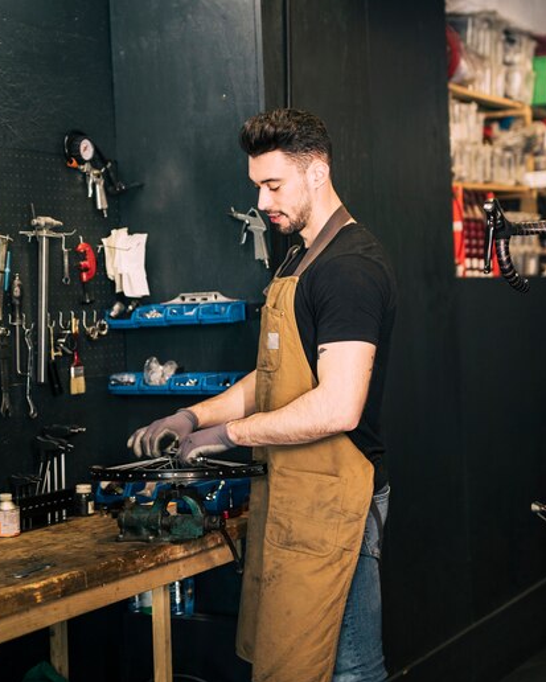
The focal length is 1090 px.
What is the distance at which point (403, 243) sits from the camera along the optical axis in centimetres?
378

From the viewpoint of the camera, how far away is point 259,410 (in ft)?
9.00

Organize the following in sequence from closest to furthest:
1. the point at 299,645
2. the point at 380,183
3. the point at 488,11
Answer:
1. the point at 299,645
2. the point at 380,183
3. the point at 488,11

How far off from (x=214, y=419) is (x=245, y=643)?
0.58 metres

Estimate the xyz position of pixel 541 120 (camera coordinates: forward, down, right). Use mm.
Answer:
(5488, -1109, 1352)

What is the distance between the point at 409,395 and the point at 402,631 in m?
0.79

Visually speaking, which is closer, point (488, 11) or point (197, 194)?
point (197, 194)

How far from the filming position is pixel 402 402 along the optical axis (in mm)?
3693

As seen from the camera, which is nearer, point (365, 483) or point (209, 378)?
point (365, 483)

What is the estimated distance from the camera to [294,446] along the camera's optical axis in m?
2.62

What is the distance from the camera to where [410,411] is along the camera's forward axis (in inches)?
147

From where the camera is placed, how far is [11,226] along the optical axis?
3077mm

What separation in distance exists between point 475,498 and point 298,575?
69.3 inches

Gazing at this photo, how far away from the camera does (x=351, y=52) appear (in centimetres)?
355

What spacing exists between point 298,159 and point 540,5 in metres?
3.40

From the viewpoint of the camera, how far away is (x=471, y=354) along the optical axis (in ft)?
13.8

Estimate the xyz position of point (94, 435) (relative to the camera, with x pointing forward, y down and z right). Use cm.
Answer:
(332, 29, -55)

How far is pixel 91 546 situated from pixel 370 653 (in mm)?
722

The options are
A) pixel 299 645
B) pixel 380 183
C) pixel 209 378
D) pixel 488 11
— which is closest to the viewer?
pixel 299 645

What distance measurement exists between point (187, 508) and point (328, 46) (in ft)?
5.14

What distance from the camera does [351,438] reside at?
2581mm

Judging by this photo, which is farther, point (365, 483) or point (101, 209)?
point (101, 209)

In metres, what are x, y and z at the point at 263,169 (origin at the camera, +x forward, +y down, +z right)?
(2.68, -0.42, -0.02)
